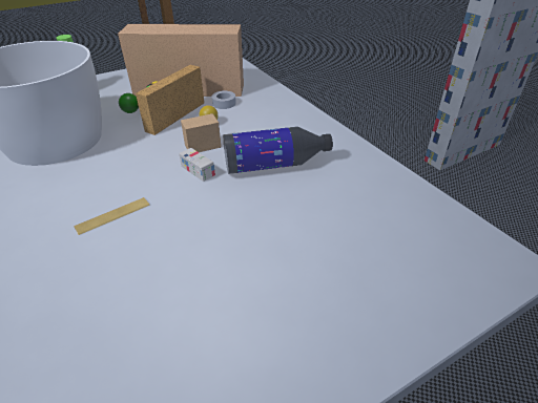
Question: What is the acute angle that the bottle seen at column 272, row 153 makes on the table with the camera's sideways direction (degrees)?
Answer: 11 deg

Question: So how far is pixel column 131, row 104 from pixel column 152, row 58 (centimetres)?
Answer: 12.0 centimeters

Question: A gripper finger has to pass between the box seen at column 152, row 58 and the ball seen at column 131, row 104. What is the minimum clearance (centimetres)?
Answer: 6.1 centimeters

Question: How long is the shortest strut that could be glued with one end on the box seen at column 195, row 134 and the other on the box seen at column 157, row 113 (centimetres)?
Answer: 7.5 centimeters

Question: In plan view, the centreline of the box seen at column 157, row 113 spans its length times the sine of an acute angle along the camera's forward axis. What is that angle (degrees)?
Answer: 60 deg

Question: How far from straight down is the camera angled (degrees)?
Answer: 50 deg

